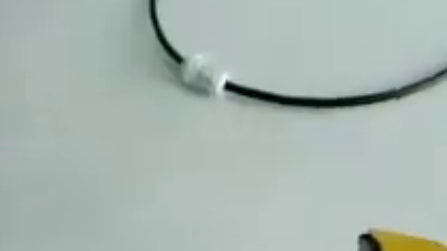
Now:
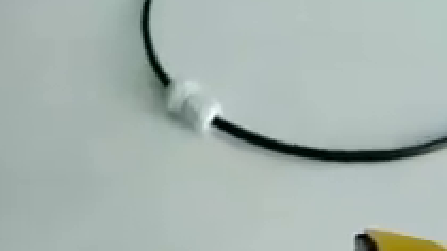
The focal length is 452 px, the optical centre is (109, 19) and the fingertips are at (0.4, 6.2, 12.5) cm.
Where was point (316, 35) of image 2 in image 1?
[303, 8]
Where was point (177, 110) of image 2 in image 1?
[192, 81]
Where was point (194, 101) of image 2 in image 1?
[206, 70]
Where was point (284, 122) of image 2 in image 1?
[284, 78]
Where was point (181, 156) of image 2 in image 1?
[197, 120]
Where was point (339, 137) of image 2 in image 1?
[333, 86]
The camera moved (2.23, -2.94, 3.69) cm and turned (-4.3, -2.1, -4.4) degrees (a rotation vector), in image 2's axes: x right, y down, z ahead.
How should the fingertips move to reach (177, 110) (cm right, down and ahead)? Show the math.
In image 1: (192, 81)
Lens distortion: small
Corrected for the turn = (192, 81) rotated by (4.3, 2.1, 4.4) degrees = (205, 54)
Disparity in y = 54 - 110 = -56 px
Pixels from centre = 54 - 19 = 35 px
Depth = (focal length * move down - pixels from centre * move ahead) / disparity = (452 * (-2.94) - 35 * 3.69) / (-56) = (-1328.88 - 129.15) / (-56) = -1458.03 / (-56) = 26.0 cm
Right of the camera ~ 4.0 cm
Down from the camera ~ 5.4 cm
From the fingertips = (right, down, depth) - fingertips = (4.0, 5.4, 26.0) - (0.4, 6.2, 12.5) = (3.6, -0.8, 13.5) cm
Would the fingertips close on that exact spot? no
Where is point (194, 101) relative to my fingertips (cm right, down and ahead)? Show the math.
In image 1: (206, 70)
Lens distortion: small
Corrected for the turn = (206, 70) rotated by (4.3, 2.1, 4.4) degrees = (220, 44)
Disparity in y = 44 - 101 = -57 px
Pixels from centre = 44 - 19 = 25 px
Depth = (focal length * move down - pixels from centre * move ahead) / disparity = (452 * (-2.94) - 25 * 3.69) / (-57) = (-1328.88 - 92.25) / (-57) = -1421.13 / (-57) = 24.9 cm
Right of the camera = (x - centre x) * depth / focal length = (194 - 109) * 24.9 / 452 = 4.7 cm
Down from the camera = (y - centre y) * depth / focal length = (101 - 19) * 24.9 / 452 = 4.5 cm
From the fingertips = (right, down, depth) - fingertips = (4.7, 4.5, 24.9) - (0.4, 6.2, 12.5) = (4.3, -1.7, 12.4) cm
Would the fingertips close on that exact spot? no
